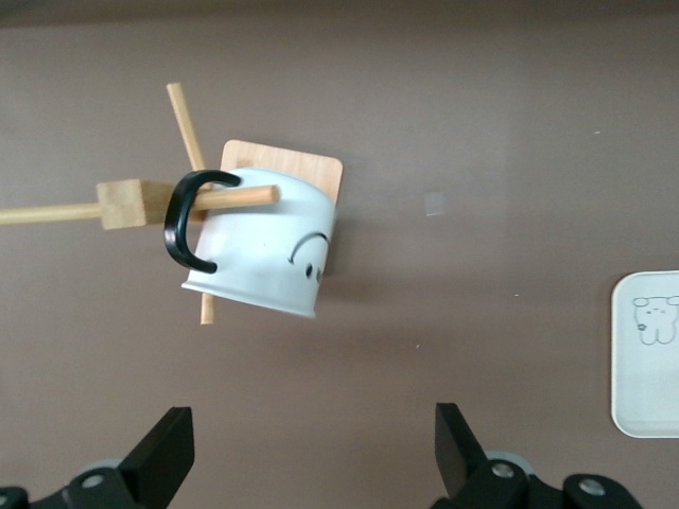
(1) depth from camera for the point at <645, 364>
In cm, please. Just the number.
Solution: 52.5
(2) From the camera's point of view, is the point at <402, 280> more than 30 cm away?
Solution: Yes
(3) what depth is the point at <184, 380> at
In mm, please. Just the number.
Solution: 587
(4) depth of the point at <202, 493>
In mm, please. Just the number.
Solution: 603
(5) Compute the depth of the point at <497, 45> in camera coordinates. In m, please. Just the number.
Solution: 0.503
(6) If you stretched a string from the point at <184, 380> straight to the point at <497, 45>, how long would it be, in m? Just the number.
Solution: 0.612
